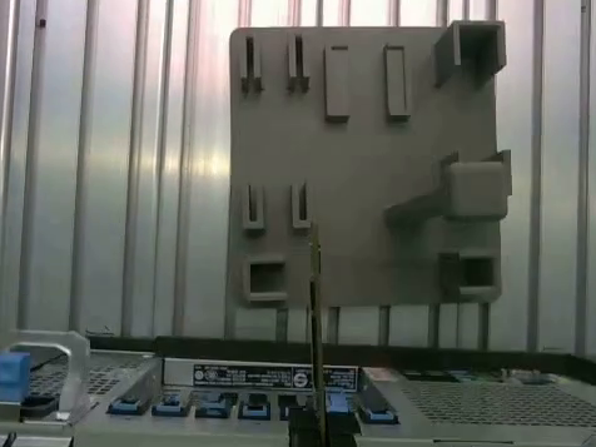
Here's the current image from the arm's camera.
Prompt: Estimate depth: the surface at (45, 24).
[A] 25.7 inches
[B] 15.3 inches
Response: B

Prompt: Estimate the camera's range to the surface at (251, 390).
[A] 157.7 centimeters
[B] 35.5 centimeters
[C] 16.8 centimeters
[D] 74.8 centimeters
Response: B

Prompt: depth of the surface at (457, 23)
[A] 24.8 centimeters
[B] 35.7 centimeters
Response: B

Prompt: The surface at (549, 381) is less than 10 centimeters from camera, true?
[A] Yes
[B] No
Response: B

